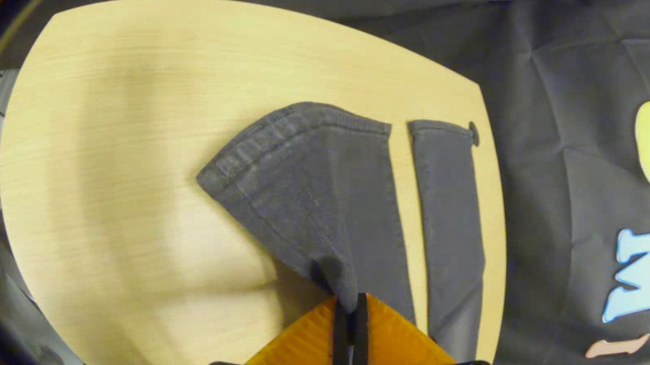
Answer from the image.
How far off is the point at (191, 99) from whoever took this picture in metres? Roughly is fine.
0.18

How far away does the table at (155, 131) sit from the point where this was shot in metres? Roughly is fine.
0.16

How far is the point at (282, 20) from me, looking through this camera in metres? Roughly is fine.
0.24

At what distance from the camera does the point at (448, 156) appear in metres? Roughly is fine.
0.40

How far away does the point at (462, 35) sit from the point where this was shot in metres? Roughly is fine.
0.75

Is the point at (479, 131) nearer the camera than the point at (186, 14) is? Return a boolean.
false

